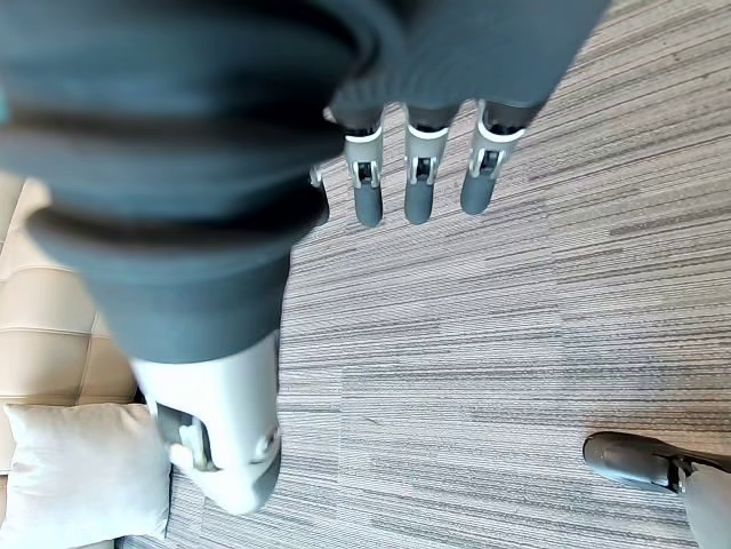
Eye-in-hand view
How far is the spot at (182, 66) from where the picture was taken? In millimeters, please. Digits only. 37
From where this photo was taken, how far away is the spot at (243, 406)? In millimeters, please. Digits only. 64
depth of the spot at (447, 386)
In millimeters, please. Digits only. 672
depth from camera for the spot at (284, 29)
In millimeters, please. Digits only. 42
Need the farther of the spot at (706, 209) and the spot at (460, 238) from the camera. spot at (460, 238)
What depth does the camera see the spot at (557, 144) at? In millimeters, please. Digits only. 636
